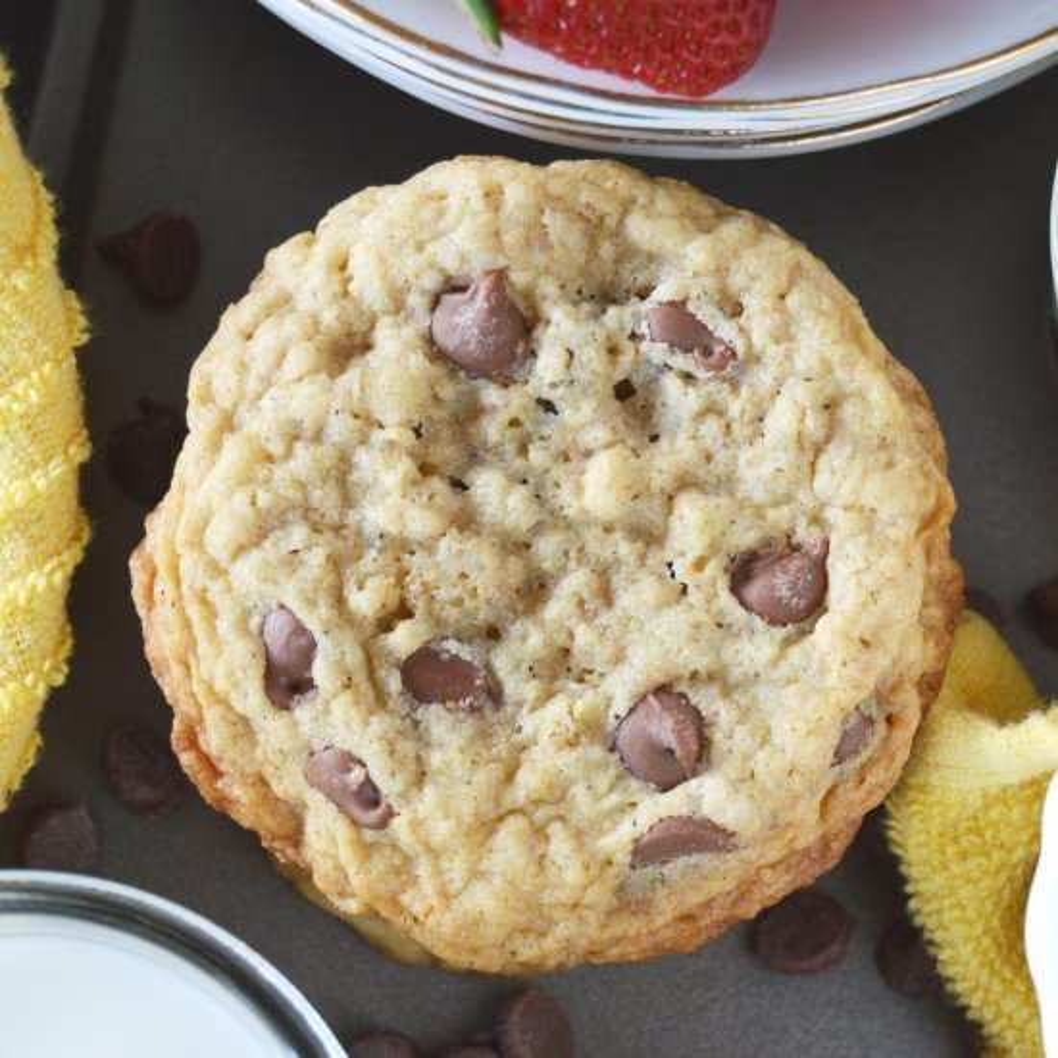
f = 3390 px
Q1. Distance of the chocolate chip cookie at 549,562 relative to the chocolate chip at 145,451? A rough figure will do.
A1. Around 5 cm.

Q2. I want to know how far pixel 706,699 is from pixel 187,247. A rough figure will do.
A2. About 8 cm.

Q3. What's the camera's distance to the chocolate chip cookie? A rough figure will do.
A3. 35 cm or so.

